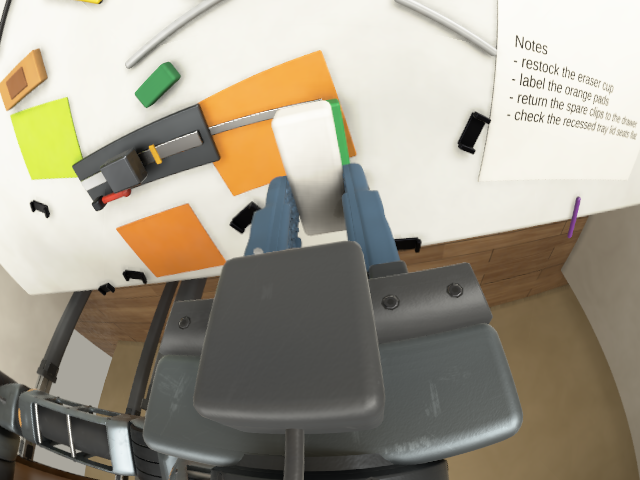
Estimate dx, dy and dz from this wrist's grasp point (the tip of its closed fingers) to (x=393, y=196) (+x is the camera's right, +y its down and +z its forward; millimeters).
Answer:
(106, -34, 228)

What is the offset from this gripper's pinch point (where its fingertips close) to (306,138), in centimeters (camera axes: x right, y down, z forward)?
(-0.6, -2.0, -2.9)

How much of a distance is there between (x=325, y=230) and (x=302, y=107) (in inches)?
2.92

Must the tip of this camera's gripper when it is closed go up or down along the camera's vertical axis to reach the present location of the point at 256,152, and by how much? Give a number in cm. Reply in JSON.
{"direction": "up", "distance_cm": 8.2}

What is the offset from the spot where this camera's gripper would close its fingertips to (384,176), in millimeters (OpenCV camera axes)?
(88, -58, 206)

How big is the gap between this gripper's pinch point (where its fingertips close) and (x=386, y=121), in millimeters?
207

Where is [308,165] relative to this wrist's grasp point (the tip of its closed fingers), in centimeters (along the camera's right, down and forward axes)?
(-0.5, -1.0, -1.9)

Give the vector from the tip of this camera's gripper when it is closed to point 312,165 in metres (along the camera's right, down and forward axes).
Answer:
(-0.003, -0.010, -0.019)

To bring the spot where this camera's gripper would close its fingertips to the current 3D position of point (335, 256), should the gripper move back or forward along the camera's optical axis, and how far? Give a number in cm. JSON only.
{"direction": "back", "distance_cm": 10.2}

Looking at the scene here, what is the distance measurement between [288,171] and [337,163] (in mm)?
26

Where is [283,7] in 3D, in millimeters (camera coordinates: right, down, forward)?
(-38, -241, 213)

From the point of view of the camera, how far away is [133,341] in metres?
2.45

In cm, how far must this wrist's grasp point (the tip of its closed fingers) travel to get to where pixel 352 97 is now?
19.2

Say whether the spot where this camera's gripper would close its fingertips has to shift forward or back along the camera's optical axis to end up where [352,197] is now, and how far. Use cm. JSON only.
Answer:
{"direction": "back", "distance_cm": 3.5}

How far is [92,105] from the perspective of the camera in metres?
0.26

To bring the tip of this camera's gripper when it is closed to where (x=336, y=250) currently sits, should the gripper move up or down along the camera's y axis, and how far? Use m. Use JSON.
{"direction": "down", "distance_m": 0.031}

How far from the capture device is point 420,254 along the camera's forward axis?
60.50 inches

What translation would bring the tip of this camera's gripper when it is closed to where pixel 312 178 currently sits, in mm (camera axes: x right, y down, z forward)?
(-4, -4, -13)

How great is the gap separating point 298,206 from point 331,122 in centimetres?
5.3

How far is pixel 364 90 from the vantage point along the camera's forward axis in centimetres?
28.1
